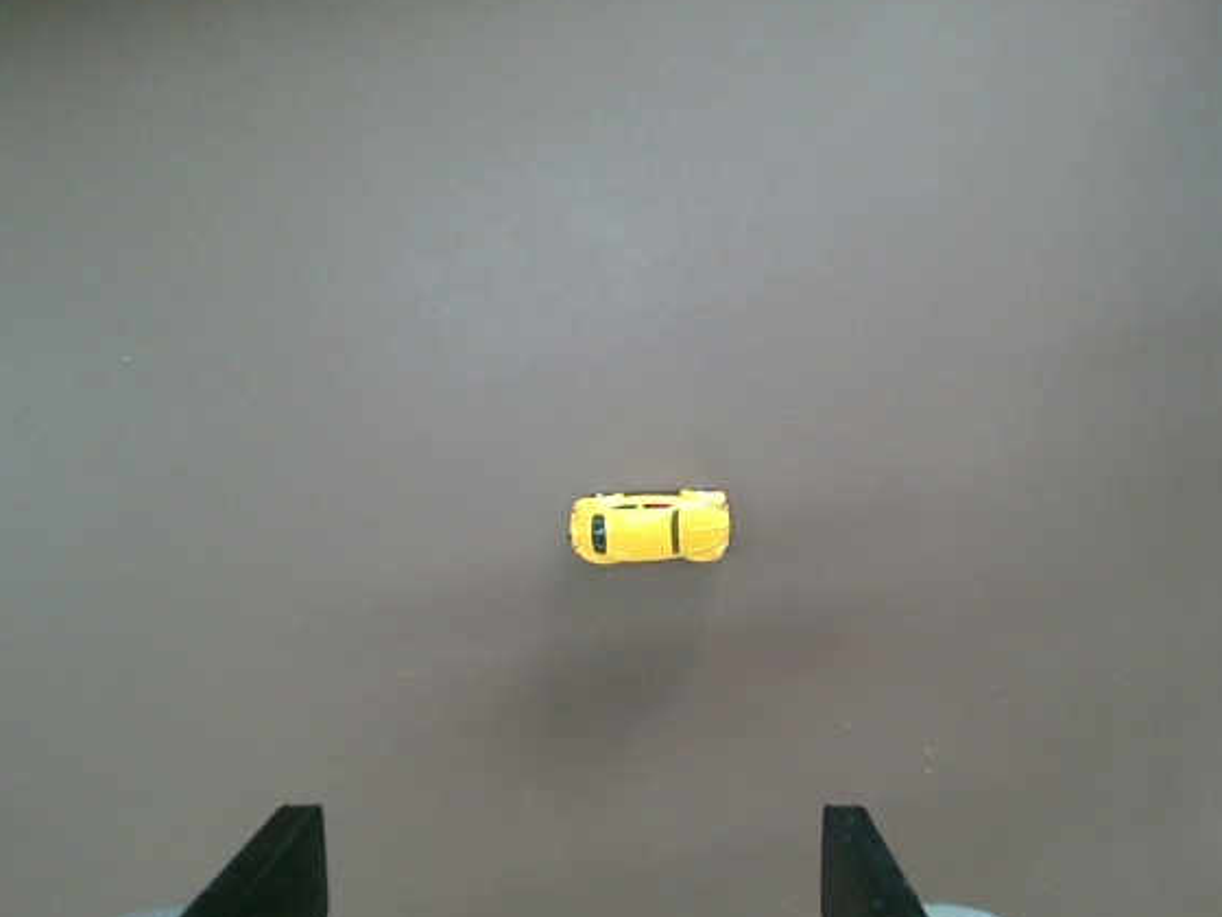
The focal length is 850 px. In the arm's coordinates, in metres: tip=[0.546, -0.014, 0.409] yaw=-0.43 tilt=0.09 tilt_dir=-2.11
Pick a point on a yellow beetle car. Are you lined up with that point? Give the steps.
Yellow beetle car: pixel (616, 527)
Where the gripper would land: (621, 484)
Gap right in the image ≈ -0.003 m
Gap up in the image ≈ -0.023 m
Image right, in the arm's axes = (cos(yaw), sin(yaw)) = (cos(-0.43), sin(-0.43)) = (0.909, -0.417)
Image up, in the arm's axes = (-sin(yaw), cos(yaw)) = (0.417, 0.909)
Move = gap right × image right + gap up × image up = -0.003 × (0.909, -0.417) + (-0.023) × (0.417, 0.909) = (-0.012, -0.020) m
Goal = tip + move = (0.546, -0.014) + (-0.012, -0.020) = (0.534, -0.034) m
Distance to move = √((-0.012)² + (-0.020)²) = 0.023 m
Lined up (within 0.02 m)? 0.023 ≥ 0.02, so no
